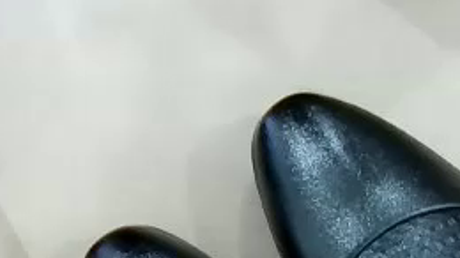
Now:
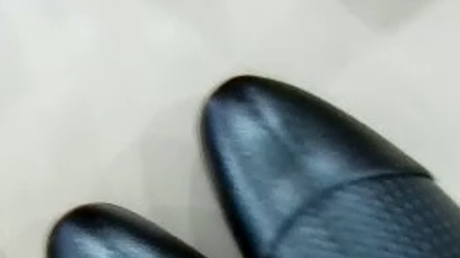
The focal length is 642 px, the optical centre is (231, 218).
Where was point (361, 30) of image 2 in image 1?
[430, 52]
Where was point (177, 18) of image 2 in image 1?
[233, 31]
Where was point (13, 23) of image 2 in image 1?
[57, 30]
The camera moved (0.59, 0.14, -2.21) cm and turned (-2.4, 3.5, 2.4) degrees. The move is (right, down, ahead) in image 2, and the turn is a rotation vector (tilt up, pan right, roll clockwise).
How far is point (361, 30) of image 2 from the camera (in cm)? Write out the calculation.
Same point in image 1: (430, 52)
Lens distortion: too large to triangulate
Estimated depth ≈ 28.8 cm
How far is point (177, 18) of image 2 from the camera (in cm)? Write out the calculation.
Same point in image 1: (233, 31)
Lens distortion: too large to triangulate
Estimated depth ≈ 29.2 cm
